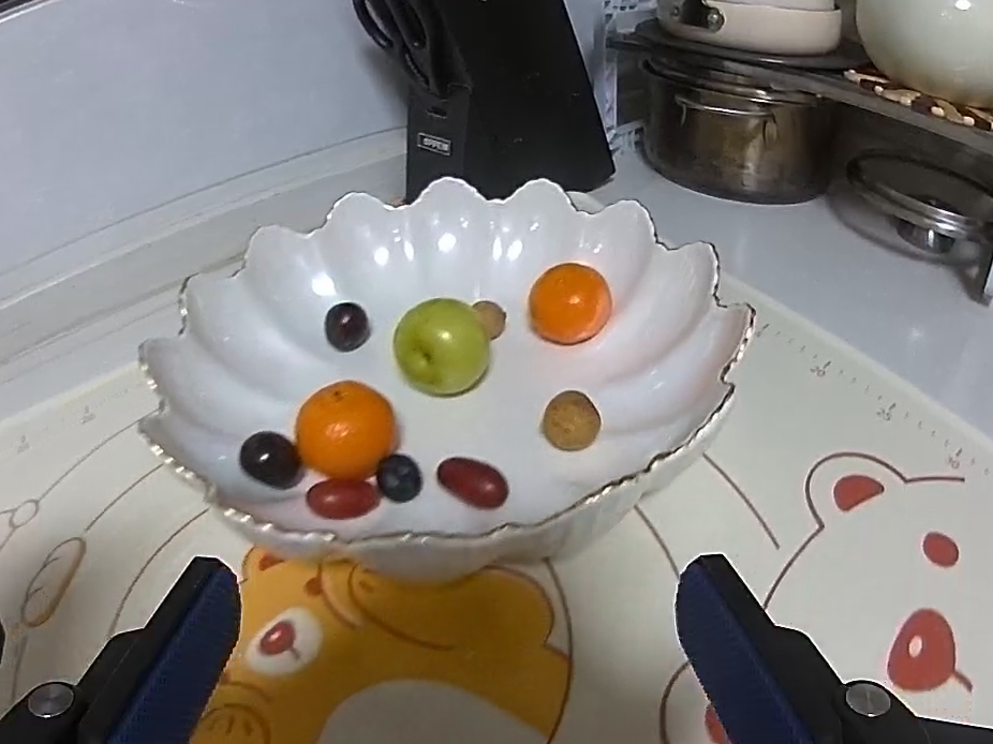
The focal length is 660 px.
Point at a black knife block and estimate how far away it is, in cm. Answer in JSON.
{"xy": [515, 117], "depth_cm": 46.9}
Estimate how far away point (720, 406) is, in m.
0.222
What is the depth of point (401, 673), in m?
0.232
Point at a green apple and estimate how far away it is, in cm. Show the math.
Location: (438, 339)
Edge pixels: (420, 304), (463, 390)
Size in pixels = sqrt((463 - 420)**2 + (390 - 304)**2) = 96 px
Real size ~ 4.8 cm
Depth = focal length * real size / size in pixels = 660 * 4.8 / 96 = 33.0 cm
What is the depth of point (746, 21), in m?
0.444
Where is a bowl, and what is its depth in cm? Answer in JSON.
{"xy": [247, 354], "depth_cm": 35.6}
